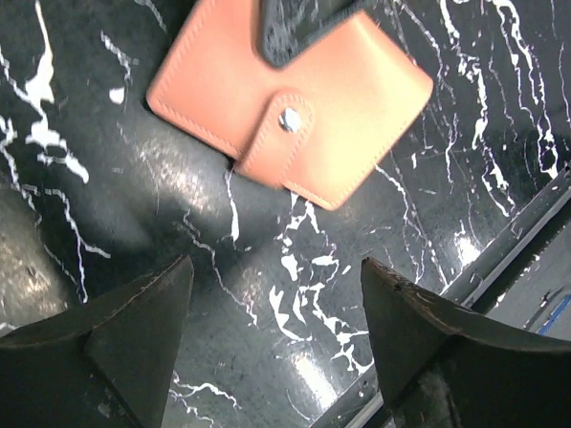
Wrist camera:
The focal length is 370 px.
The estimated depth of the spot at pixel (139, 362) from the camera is 9 centimeters.
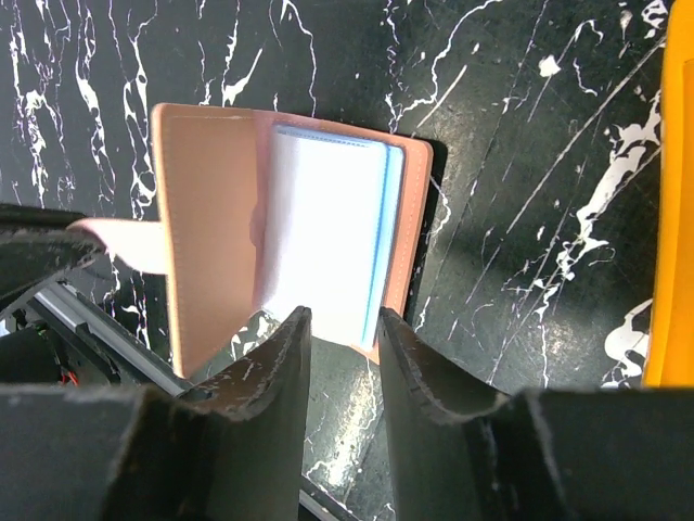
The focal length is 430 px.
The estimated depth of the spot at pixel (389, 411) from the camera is 11 centimeters.
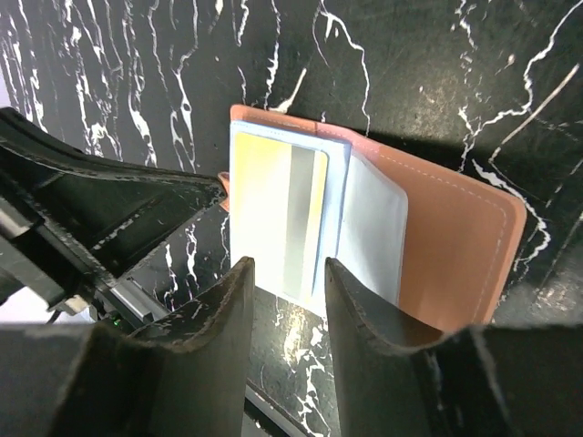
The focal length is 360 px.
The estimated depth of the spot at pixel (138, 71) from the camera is 25 centimeters.
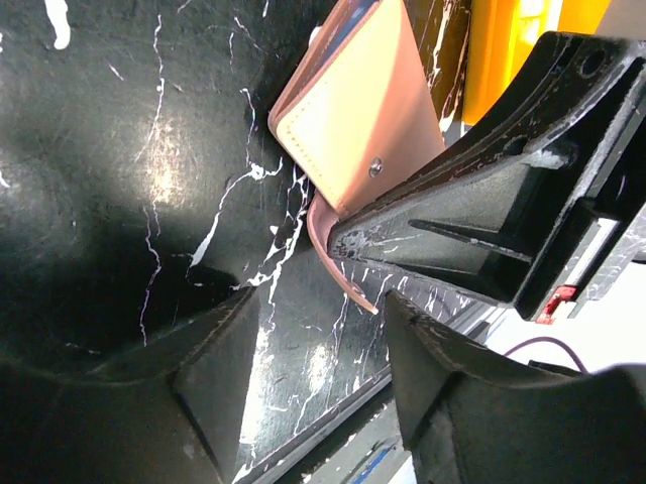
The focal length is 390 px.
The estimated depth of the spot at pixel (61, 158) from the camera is 9 centimeters.
